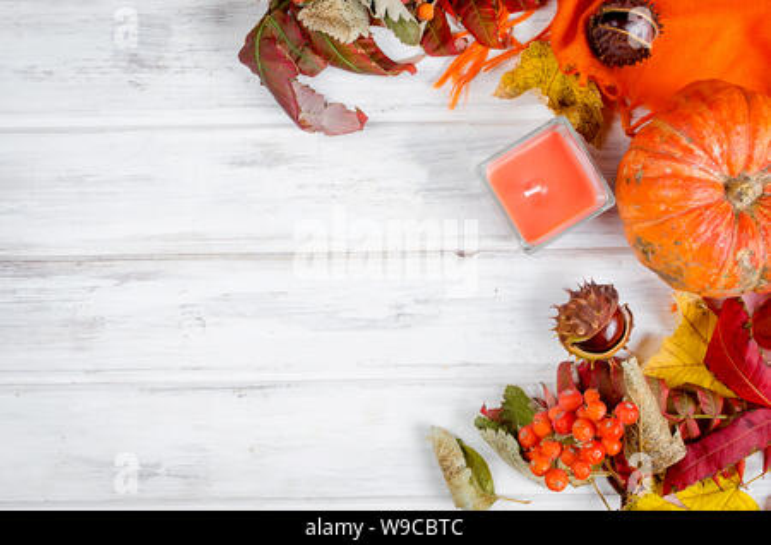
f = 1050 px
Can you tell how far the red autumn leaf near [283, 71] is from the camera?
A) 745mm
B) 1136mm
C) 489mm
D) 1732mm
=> A
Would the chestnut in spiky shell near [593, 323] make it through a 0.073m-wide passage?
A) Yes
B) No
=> A
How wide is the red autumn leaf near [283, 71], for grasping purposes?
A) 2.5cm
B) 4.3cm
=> B
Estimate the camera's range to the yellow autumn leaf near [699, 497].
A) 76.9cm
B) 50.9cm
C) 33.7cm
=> A
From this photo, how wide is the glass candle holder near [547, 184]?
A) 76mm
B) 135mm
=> A
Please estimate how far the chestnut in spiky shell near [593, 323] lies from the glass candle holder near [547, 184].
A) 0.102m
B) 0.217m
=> A
